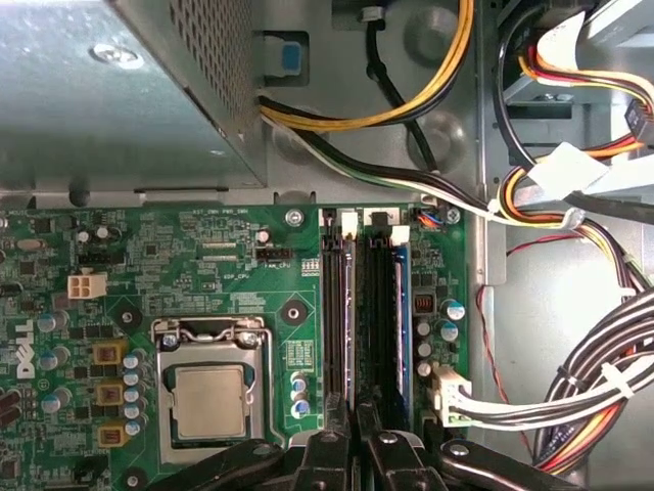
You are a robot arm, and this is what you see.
I'd like to know the width of the processor socket.
A) 3 centimetres B) 2 centimetres
A) 3 centimetres
hey which is further back, the green motherboard or the grey power supply box
A) the green motherboard B) the grey power supply box
A) the green motherboard
What's the z-distance of the processor socket from the camera?
A) 38 centimetres B) 18 centimetres C) 8 centimetres
B) 18 centimetres
